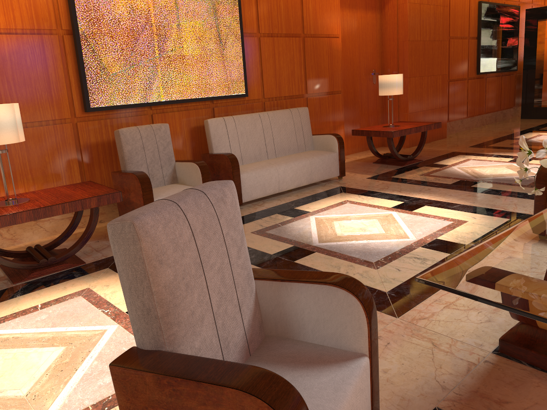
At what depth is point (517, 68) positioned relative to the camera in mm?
11311

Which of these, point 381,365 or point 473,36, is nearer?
point 381,365

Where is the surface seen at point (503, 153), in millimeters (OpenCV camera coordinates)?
(3452, -490, 7105)

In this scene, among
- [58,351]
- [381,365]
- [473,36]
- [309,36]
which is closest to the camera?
[381,365]

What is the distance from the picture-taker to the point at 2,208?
11.2ft

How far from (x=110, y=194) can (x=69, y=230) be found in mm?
648

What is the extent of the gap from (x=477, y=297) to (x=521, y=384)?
58cm

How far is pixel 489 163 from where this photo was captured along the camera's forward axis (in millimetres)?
6444

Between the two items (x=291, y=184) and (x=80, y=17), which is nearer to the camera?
(x=80, y=17)

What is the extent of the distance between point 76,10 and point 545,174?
4159 millimetres

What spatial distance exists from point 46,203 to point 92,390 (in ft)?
5.92

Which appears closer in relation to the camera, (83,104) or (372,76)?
(83,104)

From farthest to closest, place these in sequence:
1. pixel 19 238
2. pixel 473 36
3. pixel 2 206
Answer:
1. pixel 473 36
2. pixel 19 238
3. pixel 2 206

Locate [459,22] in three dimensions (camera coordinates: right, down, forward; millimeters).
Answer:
(3615, -3175, 9192)

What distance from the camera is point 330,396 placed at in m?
1.42

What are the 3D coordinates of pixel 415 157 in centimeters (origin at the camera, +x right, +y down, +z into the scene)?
(207, -41, 692)

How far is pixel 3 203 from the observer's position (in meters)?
3.54

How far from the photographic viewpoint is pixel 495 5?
10.0 m

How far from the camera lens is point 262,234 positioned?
415 centimetres

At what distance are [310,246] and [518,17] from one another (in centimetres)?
989

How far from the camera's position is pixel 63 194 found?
3.78 m

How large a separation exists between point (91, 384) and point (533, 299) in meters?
1.90

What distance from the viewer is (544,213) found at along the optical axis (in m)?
2.60
